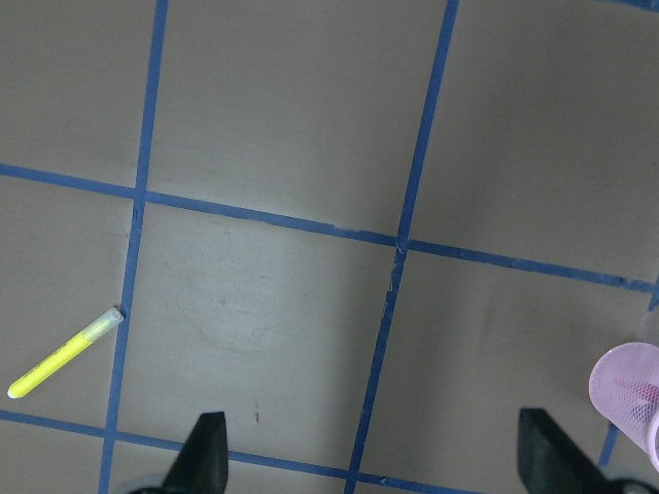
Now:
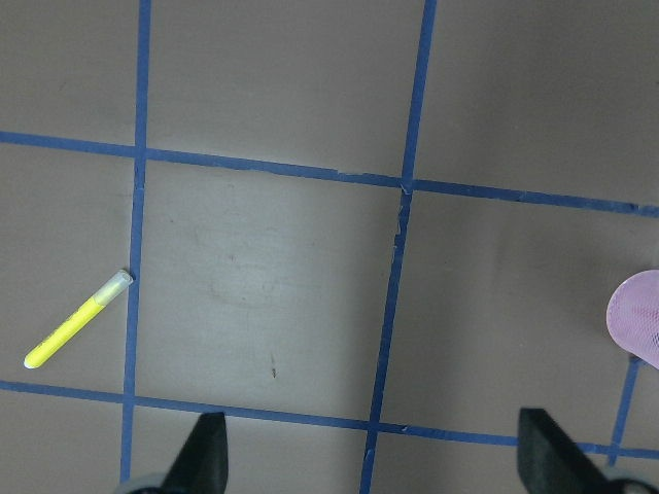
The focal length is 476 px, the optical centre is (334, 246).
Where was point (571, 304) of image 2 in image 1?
[555, 370]
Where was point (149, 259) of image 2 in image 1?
[141, 299]
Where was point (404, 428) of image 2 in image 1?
[382, 479]
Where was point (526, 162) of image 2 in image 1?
[520, 230]
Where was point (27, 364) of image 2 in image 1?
[10, 394]
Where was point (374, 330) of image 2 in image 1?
[360, 383]
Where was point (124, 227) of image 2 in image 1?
[118, 266]
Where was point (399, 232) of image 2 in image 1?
[391, 289]
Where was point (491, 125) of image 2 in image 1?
[488, 192]
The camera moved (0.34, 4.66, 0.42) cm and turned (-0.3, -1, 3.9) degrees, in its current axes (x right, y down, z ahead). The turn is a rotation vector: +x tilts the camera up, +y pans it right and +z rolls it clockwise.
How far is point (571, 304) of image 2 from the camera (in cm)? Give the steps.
Same point in image 1: (555, 370)
Lens distortion: small
With the camera's turn undone = (555, 370) rotated by (0.3, 1, -3.9) degrees = (573, 353)
Parallax in y = 353 - 304 = 49 px
Pixels from centre = 353 - 246 = 107 px
Depth = (focal length · move down - pixels from centre · move ahead) / parallax = (476 · 4.66 - 107 · 0.42) / 49 = (2218.16 - 44.94) / 49 = 2173.22 / 49 = 44.4 cm
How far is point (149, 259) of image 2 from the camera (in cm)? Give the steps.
Same point in image 1: (141, 299)
Lens distortion: small
With the camera's turn undone = (141, 299) rotated by (0.3, 1, -3.9) degrees = (155, 309)
Parallax in y = 309 - 259 = 50 px
Pixels from centre = 309 - 246 = 63 px
Depth = (focal length · move down - pixels from centre · move ahead) / parallax = (476 · 4.66 - 63 · 0.42) / 50 = (2218.16 - 26.46) / 50 = 2191.7 / 50 = 43.8 cm
